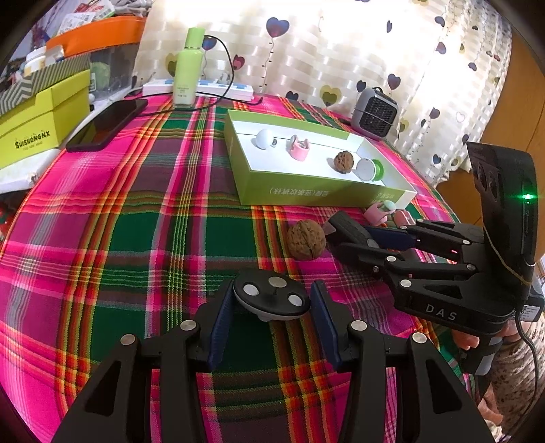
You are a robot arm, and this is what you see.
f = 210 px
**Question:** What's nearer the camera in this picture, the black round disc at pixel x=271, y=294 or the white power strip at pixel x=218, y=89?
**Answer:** The black round disc.

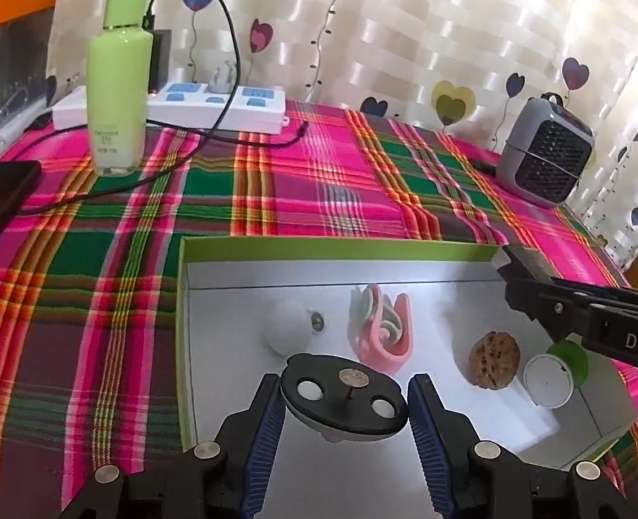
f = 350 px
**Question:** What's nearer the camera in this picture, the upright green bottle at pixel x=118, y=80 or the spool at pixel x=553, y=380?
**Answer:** The spool.

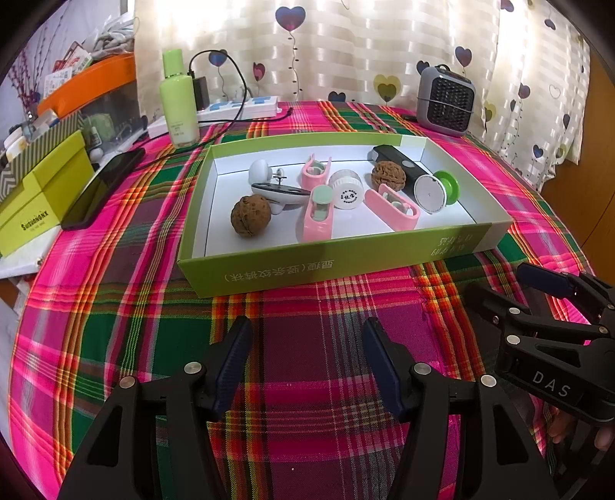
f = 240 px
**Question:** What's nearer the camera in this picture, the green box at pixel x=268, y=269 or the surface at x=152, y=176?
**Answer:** The green box at pixel x=268, y=269.

